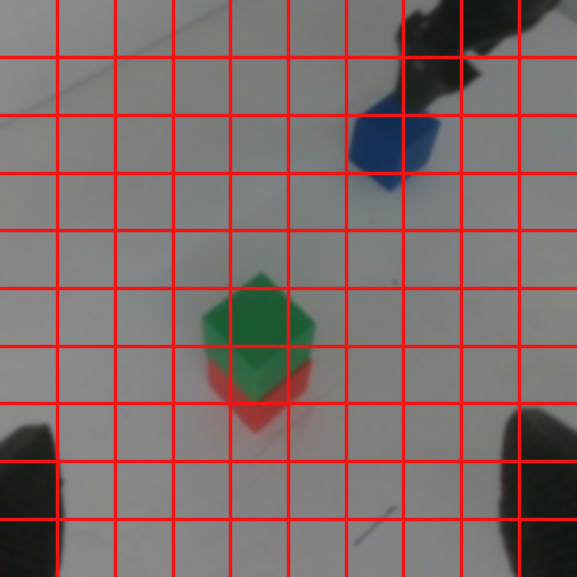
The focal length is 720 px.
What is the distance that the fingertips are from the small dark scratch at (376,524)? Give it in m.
0.391 m
